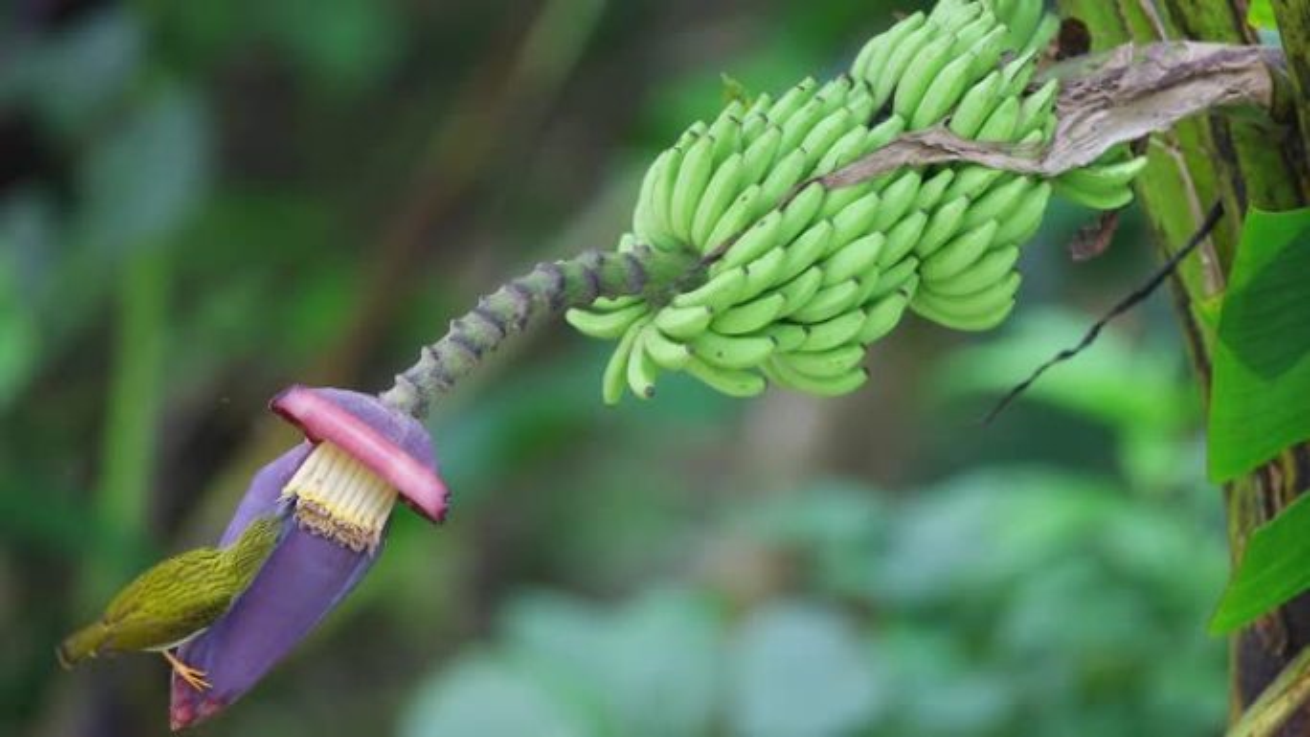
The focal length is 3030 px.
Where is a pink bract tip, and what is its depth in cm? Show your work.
Pixel: (364, 446)
Edges: (284, 391), (445, 502)
Apparent size = sqrt((445 - 284)^2 + (502 - 391)^2) = 196 px
Actual size: about 11.5 cm
Depth = focal length * actual size / apparent size = 3030 * 11.5 / 196 = 177.8 cm
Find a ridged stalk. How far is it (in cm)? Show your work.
Pixel: (531, 307)
Edges: (382, 395), (688, 253)
Apparent size = sqrt((688 - 382)^2 + (395 - 253)^2) = 337 px
Actual size: about 20.5 cm
Depth = focal length * actual size / apparent size = 3030 * 20.5 / 337 = 184.3 cm
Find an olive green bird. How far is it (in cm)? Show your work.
Pixel: (175, 602)
Edges: (64, 667), (280, 529)
Apparent size = sqrt((280 - 64)^2 + (667 - 529)^2) = 256 px
Actual size: about 15.5 cm
Depth = focal length * actual size / apparent size = 3030 * 15.5 / 256 = 183.5 cm
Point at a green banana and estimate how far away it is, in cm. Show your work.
Pixel: (970, 305)
Edges: (918, 312), (1014, 299)
Apparent size = sqrt((1014 - 918)^2 + (312 - 299)^2) = 97 px
Actual size: about 6.7 cm
Depth = focal length * actual size / apparent size = 3030 * 6.7 / 97 = 209.3 cm
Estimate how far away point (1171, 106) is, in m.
2.05
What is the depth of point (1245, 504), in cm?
231.7
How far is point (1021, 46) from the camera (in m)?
2.17
